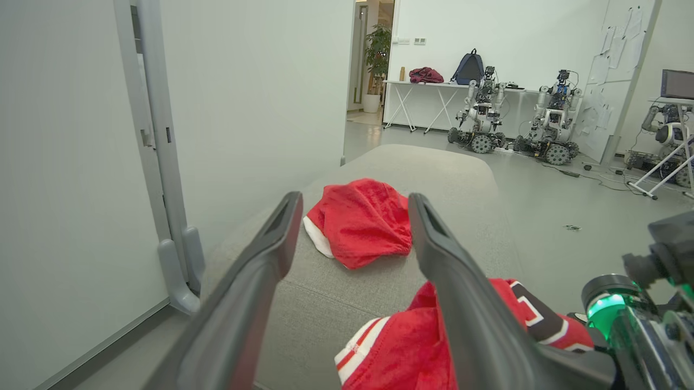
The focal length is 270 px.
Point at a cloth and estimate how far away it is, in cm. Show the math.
Pixel: (358, 223)
Edges: (349, 183), (365, 264)
Size in pixels = √((365 − 349)² + (264 − 183)²) = 83 px
Physical size ≈ 13.2 cm
Distance from the camera = focal length × physical size / size in pixels = 270 × 13.2 / 83 = 42.9 cm
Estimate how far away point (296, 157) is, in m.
1.076
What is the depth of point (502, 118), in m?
3.423
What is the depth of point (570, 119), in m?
2.869
